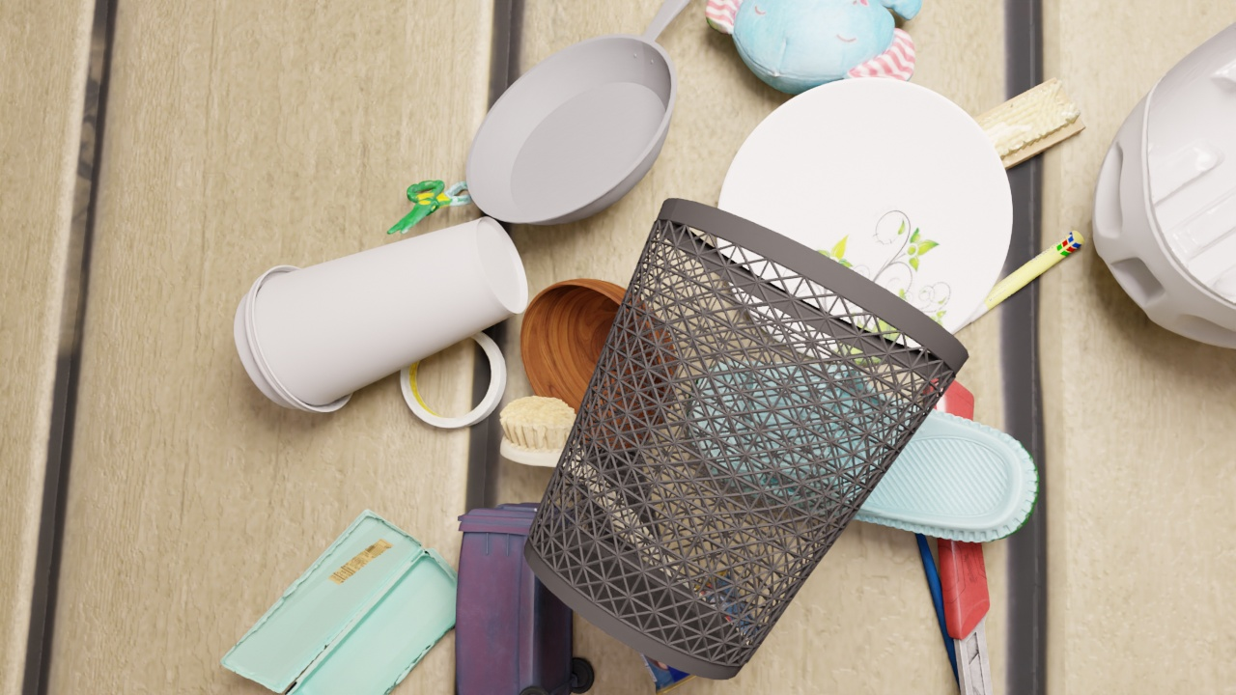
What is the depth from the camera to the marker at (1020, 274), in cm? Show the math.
Opposite edges: (957, 327), (1084, 238)
Physical span parallel to the image plane: about 12.6 cm
Apparent span = sqrt((1084 - 957)^2 + (327 - 238)^2) = 155 px
Focal length: about 890 px
Depth = focal length * physical span / apparent span = 890 * 12.6 / 155 = 72.3 cm
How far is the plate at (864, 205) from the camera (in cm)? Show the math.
Opposite edges: (749, 134), (1002, 270)
Physical span parallel to the image plane: about 23.5 cm
Apparent span = sqrt((1002 - 749)^2 + (270 - 134)^2) = 287 px
Depth = focal length * physical span / apparent span = 890 * 23.5 / 287 = 72.9 cm
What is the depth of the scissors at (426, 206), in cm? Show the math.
Opposite edges: (387, 231), (469, 194)
Physical span parallel to the image plane: about 7.8 cm
Apparent span = sqrt((469 - 387)^2 + (231 - 194)^2) = 90 px
Depth = focal length * physical span / apparent span = 890 * 7.8 / 90 = 77.1 cm
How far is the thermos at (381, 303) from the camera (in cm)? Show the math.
Opposite edges: (238, 354), (526, 286)
Physical span parallel to the image plane: about 24.7 cm
Apparent span = sqrt((526 - 238)^2 + (354 - 286)^2) = 296 px
Depth = focal length * physical span / apparent span = 890 * 24.7 / 296 = 74.3 cm
